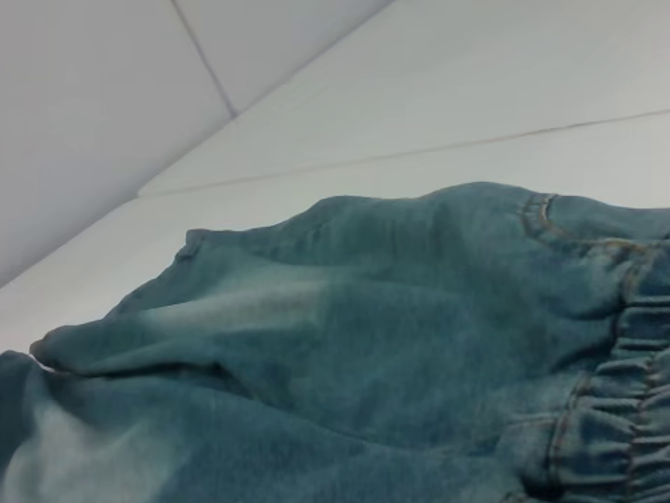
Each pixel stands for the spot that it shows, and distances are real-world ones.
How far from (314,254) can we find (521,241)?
174mm

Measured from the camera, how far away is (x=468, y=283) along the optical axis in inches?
14.89

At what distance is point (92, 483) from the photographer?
41.3 cm

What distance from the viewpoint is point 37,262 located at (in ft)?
3.032

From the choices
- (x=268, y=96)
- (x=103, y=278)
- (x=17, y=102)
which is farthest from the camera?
(x=268, y=96)

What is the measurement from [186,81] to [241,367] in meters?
0.679

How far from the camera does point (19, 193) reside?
90.3 centimetres

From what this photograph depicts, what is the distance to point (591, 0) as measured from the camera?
81.4 cm

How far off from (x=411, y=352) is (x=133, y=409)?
0.170 m

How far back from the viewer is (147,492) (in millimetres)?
386

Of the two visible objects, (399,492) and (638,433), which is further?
(399,492)

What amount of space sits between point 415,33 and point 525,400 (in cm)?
80.6

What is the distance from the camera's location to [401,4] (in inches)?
48.91

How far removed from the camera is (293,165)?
79.2cm

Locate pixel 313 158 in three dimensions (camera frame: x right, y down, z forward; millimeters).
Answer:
(-20, -86, 782)

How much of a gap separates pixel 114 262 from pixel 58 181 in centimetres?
20.3

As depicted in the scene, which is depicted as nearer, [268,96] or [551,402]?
[551,402]

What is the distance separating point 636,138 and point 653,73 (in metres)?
0.103

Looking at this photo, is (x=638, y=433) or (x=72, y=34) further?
(x=72, y=34)

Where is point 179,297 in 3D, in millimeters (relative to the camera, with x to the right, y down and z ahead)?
(-108, 32, 586)

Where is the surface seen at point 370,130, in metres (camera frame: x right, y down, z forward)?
(0.033, -0.111, 0.781)

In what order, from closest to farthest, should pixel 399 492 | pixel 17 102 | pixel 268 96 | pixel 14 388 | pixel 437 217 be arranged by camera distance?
1. pixel 399 492
2. pixel 437 217
3. pixel 14 388
4. pixel 17 102
5. pixel 268 96

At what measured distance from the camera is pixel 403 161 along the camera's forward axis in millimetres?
663
